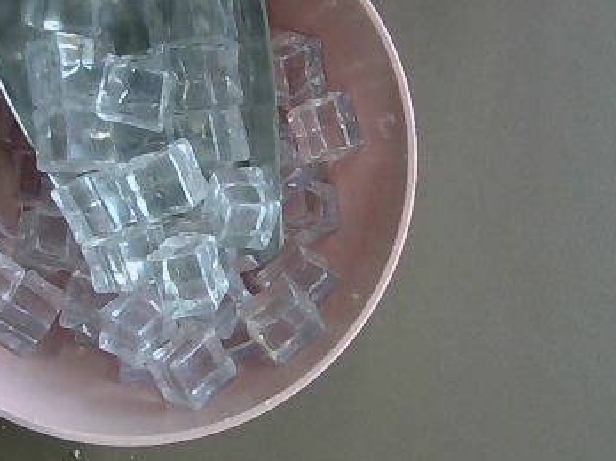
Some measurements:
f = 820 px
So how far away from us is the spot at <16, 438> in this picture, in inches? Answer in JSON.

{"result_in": 14.6}

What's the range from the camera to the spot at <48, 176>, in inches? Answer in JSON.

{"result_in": 11.4}

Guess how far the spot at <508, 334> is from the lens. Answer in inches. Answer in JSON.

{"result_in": 15.6}

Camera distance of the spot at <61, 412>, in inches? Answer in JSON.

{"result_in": 11.5}

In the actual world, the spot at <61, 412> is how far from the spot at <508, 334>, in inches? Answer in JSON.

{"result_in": 8.4}

